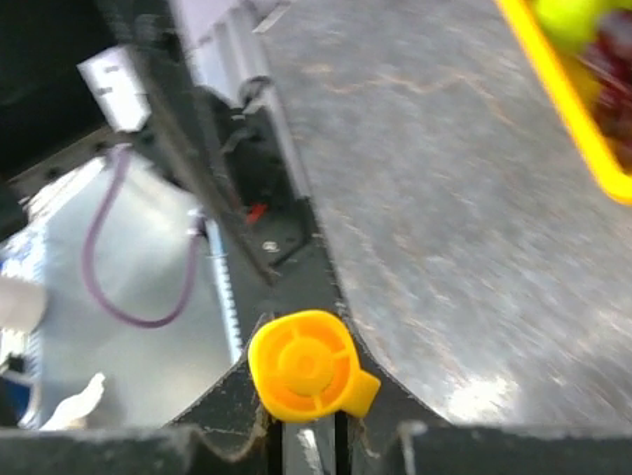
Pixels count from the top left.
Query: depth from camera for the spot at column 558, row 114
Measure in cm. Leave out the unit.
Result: 40.1
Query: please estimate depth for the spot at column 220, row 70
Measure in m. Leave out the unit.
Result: 0.717
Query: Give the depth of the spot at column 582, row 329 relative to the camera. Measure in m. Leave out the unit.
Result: 0.338
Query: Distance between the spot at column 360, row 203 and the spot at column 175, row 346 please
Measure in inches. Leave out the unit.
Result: 9.9
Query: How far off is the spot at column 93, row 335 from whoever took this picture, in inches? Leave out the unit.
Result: 26.9
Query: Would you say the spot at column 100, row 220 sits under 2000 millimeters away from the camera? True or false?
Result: True.
